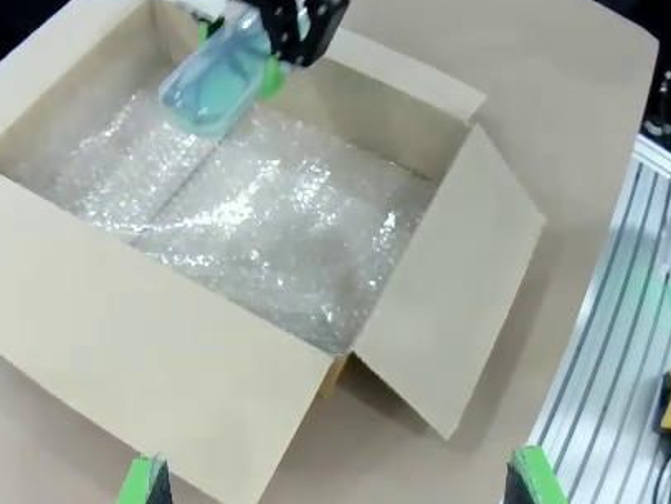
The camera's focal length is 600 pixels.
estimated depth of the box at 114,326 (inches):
16
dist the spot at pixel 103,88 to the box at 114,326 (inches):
11
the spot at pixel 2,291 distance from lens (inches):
17
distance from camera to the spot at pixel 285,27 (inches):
16
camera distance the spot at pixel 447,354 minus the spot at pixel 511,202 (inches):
-3
